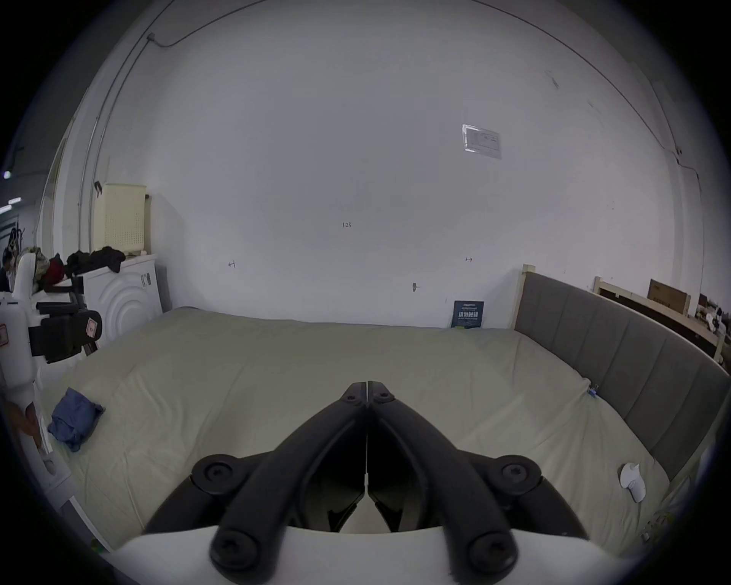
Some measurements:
- Camera distance of the spot at pixel (282, 121)?
- 32.6 inches
- what is distance of the spot at pixel (383, 393) to the camera
- 3.6 inches
- What depth would a depth sensor at the camera report for the spot at pixel (313, 322)?
- 42.9 inches
- What's the z-distance of the spot at pixel (522, 340) from the camera?
- 30.9 inches
- Straight-line distance, the spot at pixel (383, 393) to the spot at pixel (522, 340)?
- 39.1 inches
- The spot at pixel (444, 266) and the spot at pixel (313, 322): distance?
- 28.2 inches
- Camera distance of the spot at pixel (241, 238)?
- 39.3 inches
